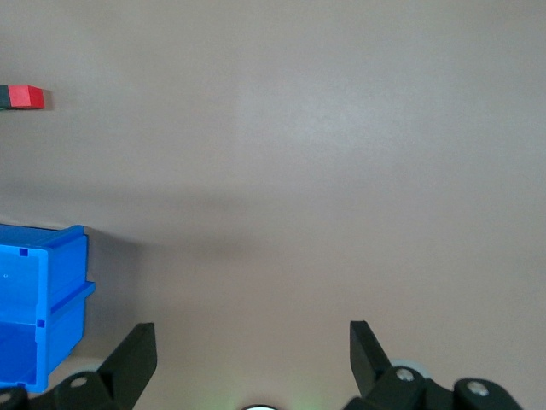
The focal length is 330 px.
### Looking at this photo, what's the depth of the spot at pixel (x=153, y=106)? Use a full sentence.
In this image, the depth of the spot at pixel (x=153, y=106) is roughly 61.7 centimetres.

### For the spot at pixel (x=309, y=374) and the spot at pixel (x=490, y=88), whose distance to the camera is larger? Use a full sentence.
Out of the spot at pixel (x=309, y=374) and the spot at pixel (x=490, y=88), the one further from the camera is the spot at pixel (x=309, y=374).

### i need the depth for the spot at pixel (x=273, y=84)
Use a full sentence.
The spot at pixel (x=273, y=84) is at a depth of 60.9 centimetres.

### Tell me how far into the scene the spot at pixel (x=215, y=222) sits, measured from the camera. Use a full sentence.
The distance from the camera to the spot at pixel (x=215, y=222) comes out to 65.2 centimetres.

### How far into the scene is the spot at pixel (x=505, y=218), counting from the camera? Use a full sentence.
The picture puts the spot at pixel (x=505, y=218) at a depth of 64.5 centimetres.

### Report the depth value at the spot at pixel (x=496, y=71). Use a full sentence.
The camera sees the spot at pixel (x=496, y=71) at a depth of 60.1 centimetres.

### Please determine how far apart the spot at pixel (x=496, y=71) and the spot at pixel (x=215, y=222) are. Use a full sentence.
The distance separating the spot at pixel (x=496, y=71) and the spot at pixel (x=215, y=222) is roughly 59.6 centimetres.

